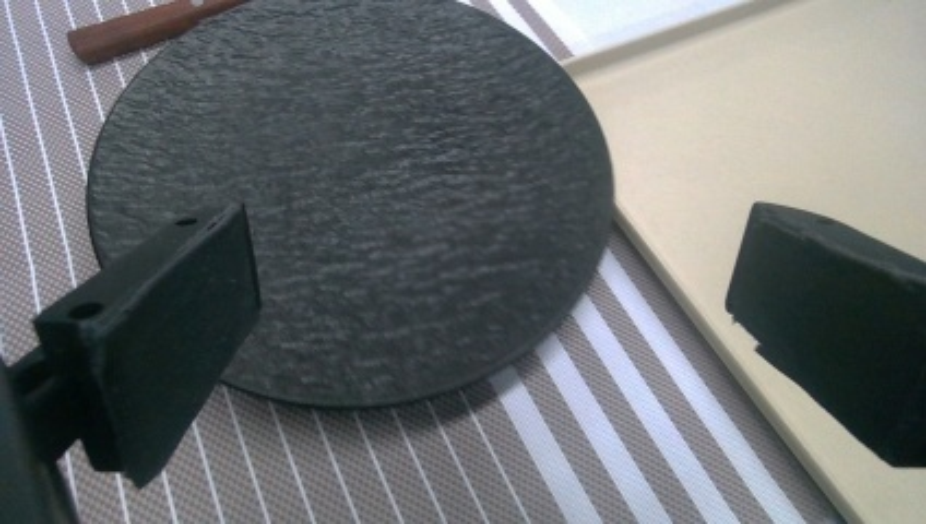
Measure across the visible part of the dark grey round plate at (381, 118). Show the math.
True span ≈ 20.6 cm
Opposite edges: (88, 203), (610, 203)
Span in the image = 610 - 88 = 522 px
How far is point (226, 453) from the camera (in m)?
0.161
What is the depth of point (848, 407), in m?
0.070
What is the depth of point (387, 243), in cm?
19.5
